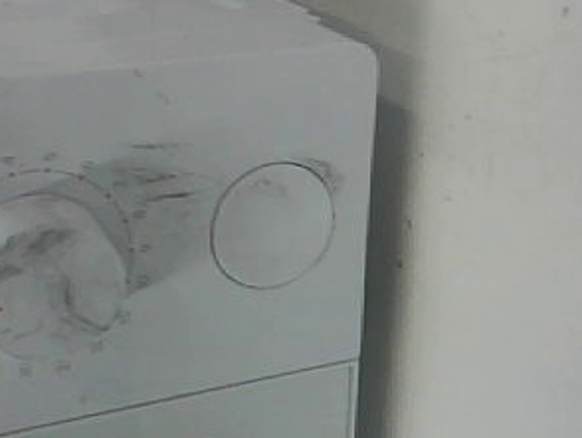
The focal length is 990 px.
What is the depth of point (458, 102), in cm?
25.3
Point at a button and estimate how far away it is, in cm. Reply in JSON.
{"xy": [274, 224], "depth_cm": 26.0}
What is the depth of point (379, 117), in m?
0.292
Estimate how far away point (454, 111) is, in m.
0.256
